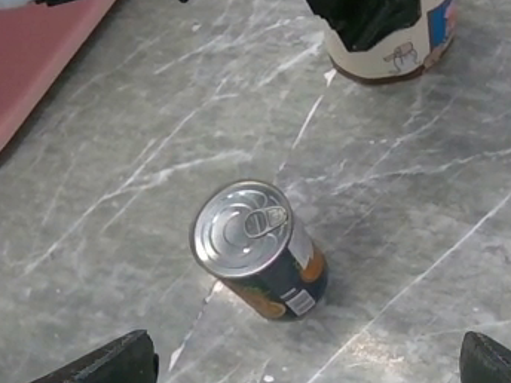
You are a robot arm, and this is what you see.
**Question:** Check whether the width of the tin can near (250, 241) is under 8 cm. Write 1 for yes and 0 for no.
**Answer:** 1

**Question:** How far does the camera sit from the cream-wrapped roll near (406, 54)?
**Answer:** around 50.7 cm

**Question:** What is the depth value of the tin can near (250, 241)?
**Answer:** around 39.6 cm

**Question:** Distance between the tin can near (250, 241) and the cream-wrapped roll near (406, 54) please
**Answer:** around 23.6 cm

